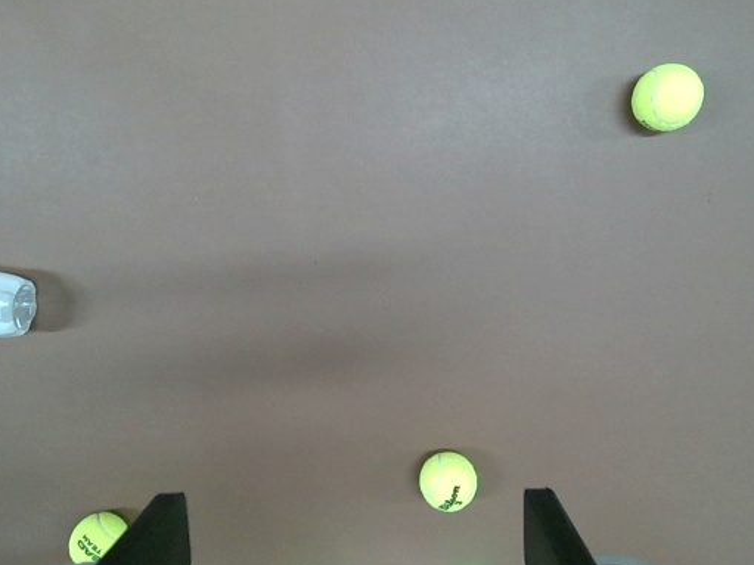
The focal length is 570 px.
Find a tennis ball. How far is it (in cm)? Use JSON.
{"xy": [667, 90], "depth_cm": 55.6}
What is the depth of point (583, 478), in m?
0.708
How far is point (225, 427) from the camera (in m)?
0.710
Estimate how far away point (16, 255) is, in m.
0.673
